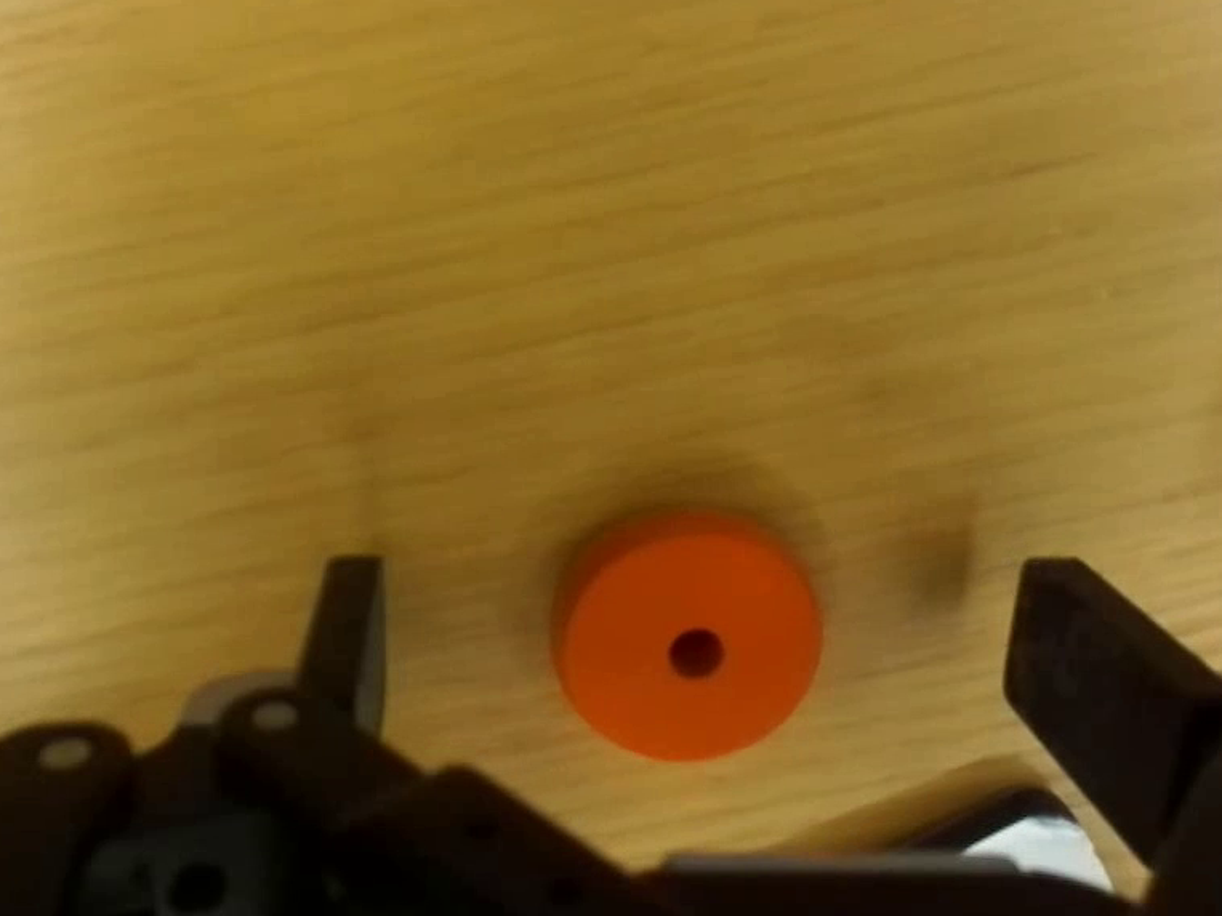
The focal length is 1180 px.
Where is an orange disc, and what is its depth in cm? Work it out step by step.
Location: (686, 607)
Endpoints: (554, 635), (820, 635)
Apparent size = 820 - 554 = 266 px
True size ≈ 3.6 cm
Depth = focal length * true size / apparent size = 1180 * 3.6 / 266 = 16.0 cm
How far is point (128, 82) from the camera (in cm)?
14.3
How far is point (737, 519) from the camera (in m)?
0.160
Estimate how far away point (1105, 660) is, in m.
0.137
